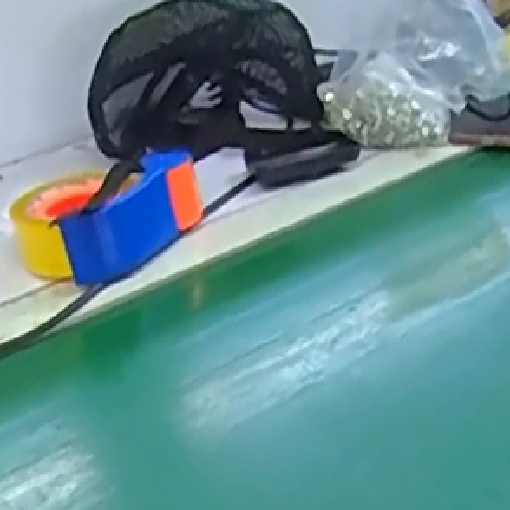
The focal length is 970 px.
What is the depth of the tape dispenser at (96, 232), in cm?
82.5
